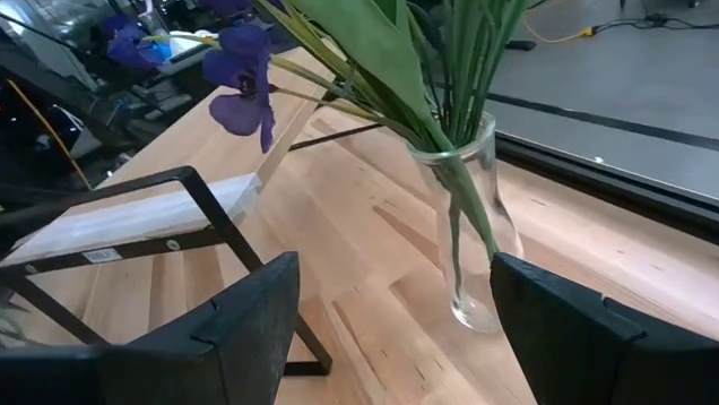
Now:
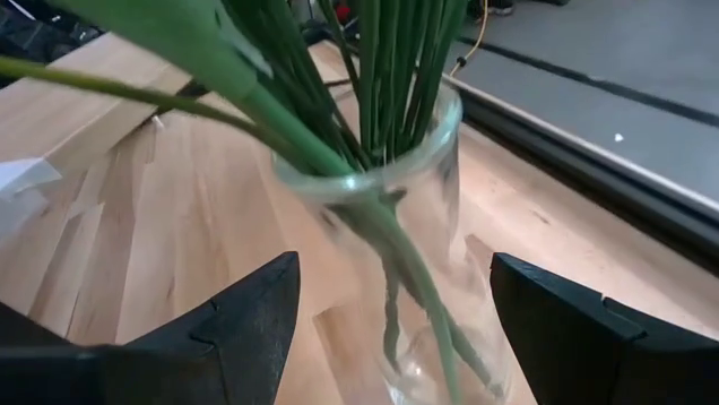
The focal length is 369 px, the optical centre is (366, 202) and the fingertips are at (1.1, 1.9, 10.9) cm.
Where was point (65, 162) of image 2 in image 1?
[263, 170]
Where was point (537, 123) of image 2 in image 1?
[527, 141]
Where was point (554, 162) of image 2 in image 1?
[547, 166]
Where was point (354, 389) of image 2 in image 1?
[431, 319]
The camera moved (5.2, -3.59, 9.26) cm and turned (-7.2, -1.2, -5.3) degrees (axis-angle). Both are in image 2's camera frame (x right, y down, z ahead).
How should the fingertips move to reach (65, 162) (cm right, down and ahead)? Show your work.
In image 1: (263, 170)
Lens distortion: small
Without the rotation = (263, 170) rotated by (7.2, 1.2, 5.3) degrees = (275, 114)
Disparity in x = 275 - 65 = 210 px
Pixels from centre = 275 - 366 = -91 px
Depth = (focal length × move right - pixels from centre × move ahead) / disparity = (369 × 5.2 - (-91) × 9.26) / 210 = (1918.8 - (-842.66)) / 210 = 2761.46 / 210 = 13.1 cm
Right of the camera ≈ -10.9 cm
Down from the camera ≈ -1.4 cm
From the fingertips = (right, down, depth) - fingertips = (-10.9, -1.4, 13.1) - (1.1, 1.9, 10.9) = (-12.0, -3.3, 2.2) cm
Is that point where the fingertips would close? no
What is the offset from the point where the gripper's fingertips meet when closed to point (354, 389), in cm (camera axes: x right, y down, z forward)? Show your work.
In image 1: (431, 319)
Lens distortion: small
Without the rotation = (431, 319) rotated by (7.2, 1.2, 5.3) degrees = (428, 276)
Disparity in y = 276 - 389 = -113 px
Pixels from centre = 276 - 202 = 74 px
Depth = (focal length × move down - pixels from centre × move ahead) / disparity = (369 × (-3.59) - 74 × 9.26) / (-113) = (-1324.71 - 685.24) / (-113) = -2009.95 / (-113) = 17.8 cm
Right of the camera = (x - centre x) × depth / focal length = (354 - 366) × 17.8 / 369 = -0.6 cm
Down from the camera = (y - centre y) × depth / focal length = (389 - 202) × 17.8 / 369 = 9.0 cm
From the fingertips = (right, down, depth) - fingertips = (-0.6, 9.0, 17.8) - (1.1, 1.9, 10.9) = (-1.7, 7.1, 6.9) cm
Is that point where the fingertips would close? no
